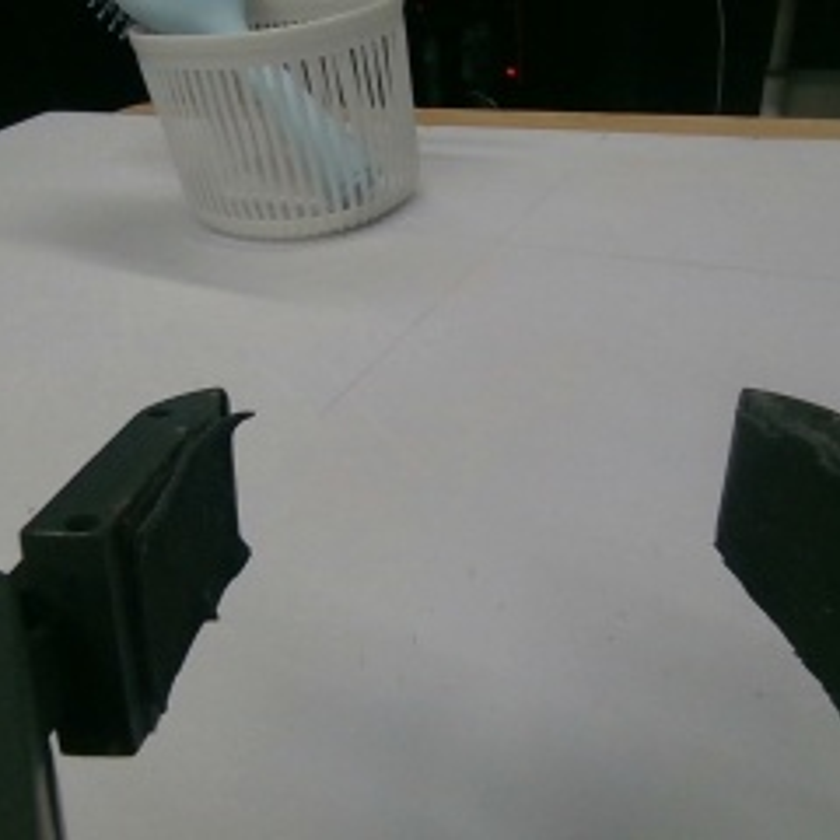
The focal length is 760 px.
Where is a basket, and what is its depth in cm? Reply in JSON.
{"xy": [281, 99], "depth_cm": 31.9}
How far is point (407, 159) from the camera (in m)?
0.37
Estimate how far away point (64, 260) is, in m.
0.38
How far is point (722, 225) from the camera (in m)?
0.32
